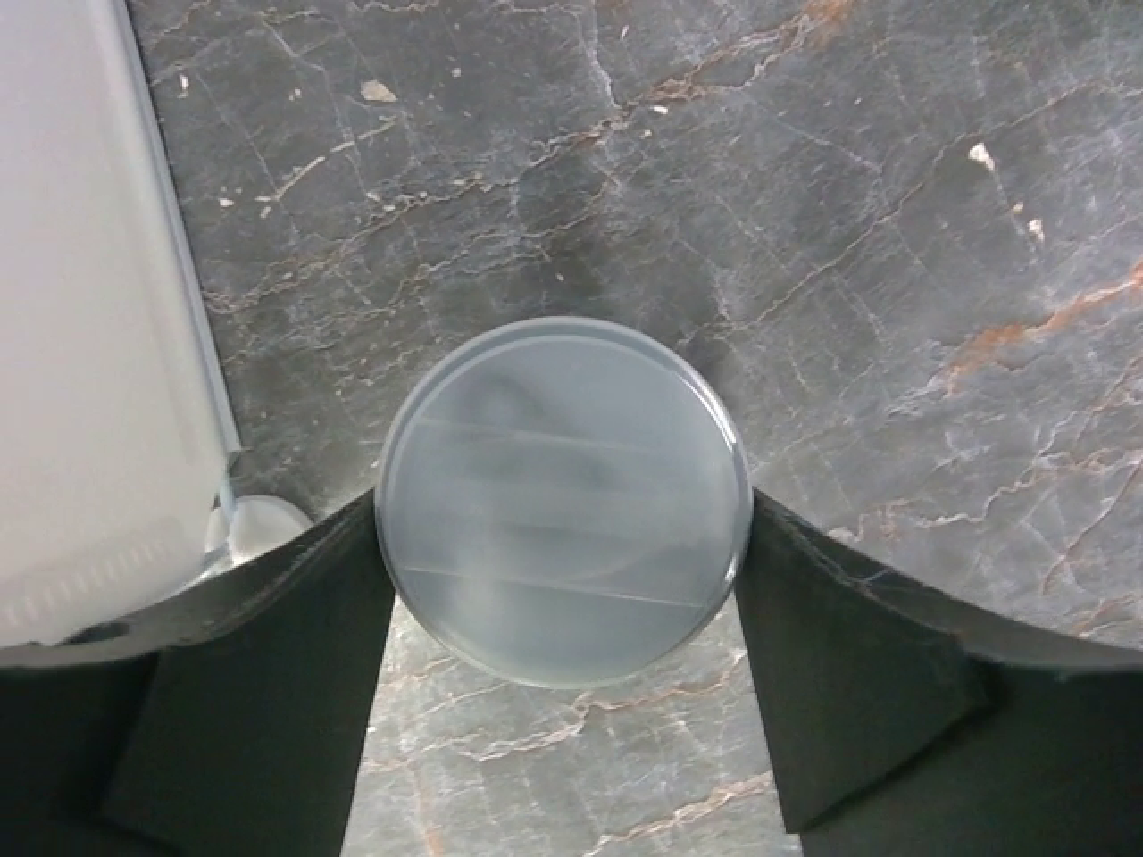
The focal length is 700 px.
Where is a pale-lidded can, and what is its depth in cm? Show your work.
Location: (563, 482)
Edges: (448, 354), (675, 648)
Span in pixels = √((675 − 448)² + (648 − 354)²) = 371 px
Actual span ≈ 6.7 cm
Depth = focal length × actual span ÷ span in pixels = 700 × 6.7 ÷ 371 = 12.6 cm
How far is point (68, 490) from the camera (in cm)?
12.9
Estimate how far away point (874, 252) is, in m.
0.186
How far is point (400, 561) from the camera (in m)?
0.128
